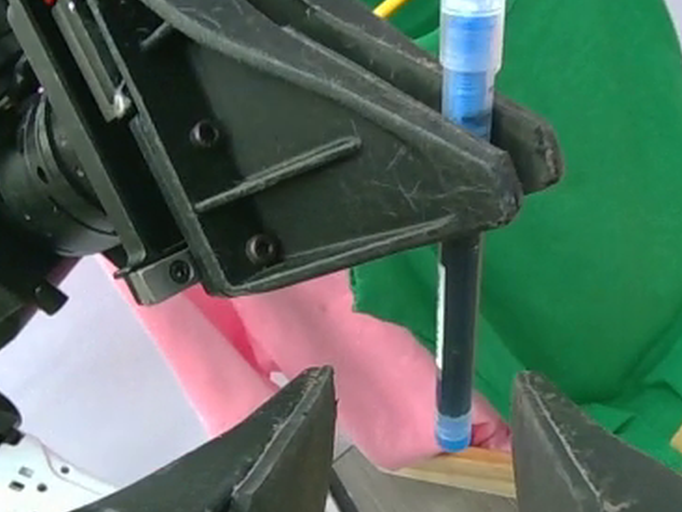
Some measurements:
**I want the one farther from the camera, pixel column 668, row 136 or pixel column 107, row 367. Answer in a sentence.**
It would be pixel column 107, row 367.

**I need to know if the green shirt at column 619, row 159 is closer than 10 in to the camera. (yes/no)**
no

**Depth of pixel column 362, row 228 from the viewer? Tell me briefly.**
Somewhere near 6.4 in.

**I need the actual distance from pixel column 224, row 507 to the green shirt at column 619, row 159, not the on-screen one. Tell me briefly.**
Close to 17.9 in.

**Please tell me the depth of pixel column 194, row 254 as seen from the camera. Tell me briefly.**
Depth: 7.3 in.

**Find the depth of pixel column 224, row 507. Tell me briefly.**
3.1 in from the camera.

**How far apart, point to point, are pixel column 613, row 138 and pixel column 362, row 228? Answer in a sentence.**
It's about 14.2 in.

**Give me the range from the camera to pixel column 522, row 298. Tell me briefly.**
Looks like 19.4 in.

